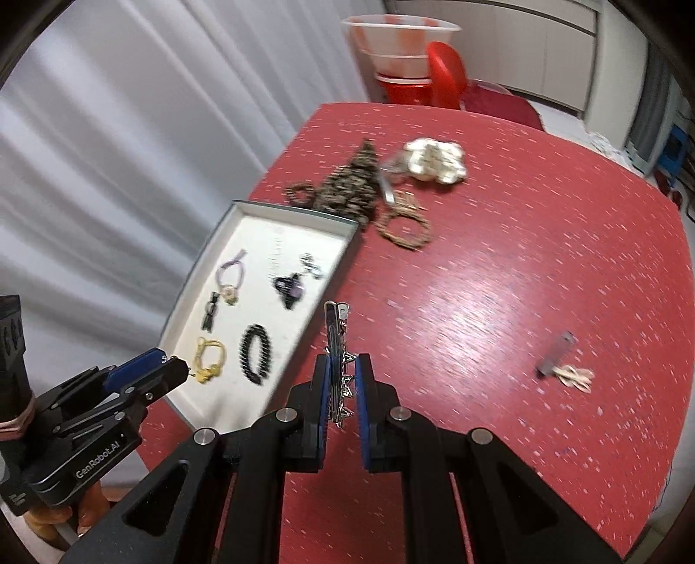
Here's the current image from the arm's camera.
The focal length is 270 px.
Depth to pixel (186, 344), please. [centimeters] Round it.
About 33 centimeters

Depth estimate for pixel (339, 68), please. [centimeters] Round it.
About 68 centimeters

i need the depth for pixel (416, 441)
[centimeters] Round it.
About 6 centimeters

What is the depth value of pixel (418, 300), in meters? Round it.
About 0.26 meters

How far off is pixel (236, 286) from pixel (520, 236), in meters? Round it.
About 0.35 meters

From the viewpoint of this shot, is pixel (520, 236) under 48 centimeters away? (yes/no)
Yes

